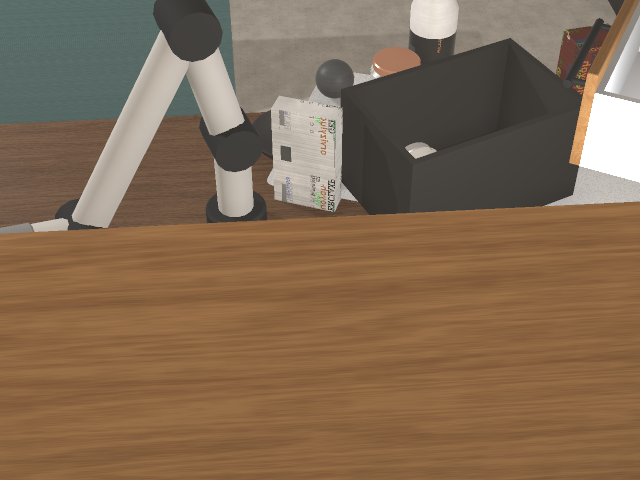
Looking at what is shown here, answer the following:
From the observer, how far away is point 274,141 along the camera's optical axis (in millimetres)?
1503

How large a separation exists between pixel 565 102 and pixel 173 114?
1885mm

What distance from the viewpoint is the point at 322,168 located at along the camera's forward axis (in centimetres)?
150.8

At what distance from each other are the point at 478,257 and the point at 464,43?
2.737 metres

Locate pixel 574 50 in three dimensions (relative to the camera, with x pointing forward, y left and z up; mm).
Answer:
(1540, -380, 283)

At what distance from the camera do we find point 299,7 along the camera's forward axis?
3716 millimetres

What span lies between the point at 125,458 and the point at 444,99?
0.798 m

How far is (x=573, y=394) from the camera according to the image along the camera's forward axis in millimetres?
1054

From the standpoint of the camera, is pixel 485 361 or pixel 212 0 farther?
pixel 212 0

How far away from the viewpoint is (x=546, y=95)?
1.549m

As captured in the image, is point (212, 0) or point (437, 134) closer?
point (437, 134)

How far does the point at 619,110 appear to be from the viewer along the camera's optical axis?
113.5 cm

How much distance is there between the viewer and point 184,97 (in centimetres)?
316.2

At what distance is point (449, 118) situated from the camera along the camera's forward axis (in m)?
1.635

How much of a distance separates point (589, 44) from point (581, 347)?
44.2 cm

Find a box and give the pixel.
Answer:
(307, 153)

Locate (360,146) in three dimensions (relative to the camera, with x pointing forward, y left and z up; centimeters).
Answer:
(150.3, -5.9, 13.6)

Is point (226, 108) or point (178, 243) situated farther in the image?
point (226, 108)
